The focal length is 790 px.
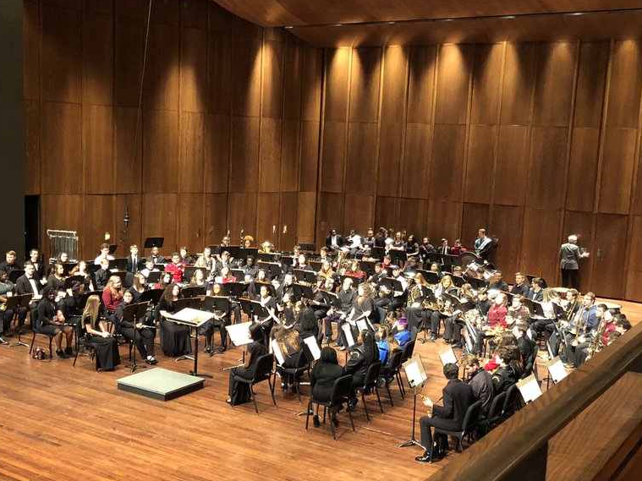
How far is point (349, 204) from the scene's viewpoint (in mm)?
24082

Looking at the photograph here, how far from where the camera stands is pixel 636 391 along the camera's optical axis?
2.72 m

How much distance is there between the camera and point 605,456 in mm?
2118

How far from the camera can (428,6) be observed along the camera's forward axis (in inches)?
750

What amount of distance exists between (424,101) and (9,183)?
38.1ft

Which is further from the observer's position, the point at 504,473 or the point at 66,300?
the point at 66,300

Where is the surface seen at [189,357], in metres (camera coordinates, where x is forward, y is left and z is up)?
(12.45, 2.08, -1.85)

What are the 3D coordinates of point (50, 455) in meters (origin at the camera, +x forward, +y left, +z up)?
(8.38, 2.90, -2.30)

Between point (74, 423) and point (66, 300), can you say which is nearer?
point (74, 423)

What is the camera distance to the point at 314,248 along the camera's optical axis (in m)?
20.9

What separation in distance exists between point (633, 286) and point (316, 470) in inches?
541

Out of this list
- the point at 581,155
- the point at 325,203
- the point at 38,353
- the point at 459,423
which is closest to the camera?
the point at 459,423

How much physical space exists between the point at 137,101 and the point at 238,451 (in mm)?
12817

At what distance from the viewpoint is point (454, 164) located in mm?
22103

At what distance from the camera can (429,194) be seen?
74.1 ft

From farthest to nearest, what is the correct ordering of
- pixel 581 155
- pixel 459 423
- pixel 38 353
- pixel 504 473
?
pixel 581 155 → pixel 38 353 → pixel 459 423 → pixel 504 473

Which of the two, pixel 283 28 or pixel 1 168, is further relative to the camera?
pixel 283 28

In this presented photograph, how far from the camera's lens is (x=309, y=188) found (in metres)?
24.6

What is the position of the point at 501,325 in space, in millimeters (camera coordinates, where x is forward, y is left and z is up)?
(12062, -2762, -1311)

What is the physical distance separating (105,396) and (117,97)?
34.5 feet

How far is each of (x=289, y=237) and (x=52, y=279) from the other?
38.8 ft

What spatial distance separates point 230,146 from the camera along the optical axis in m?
22.2

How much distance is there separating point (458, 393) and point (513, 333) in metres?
2.74
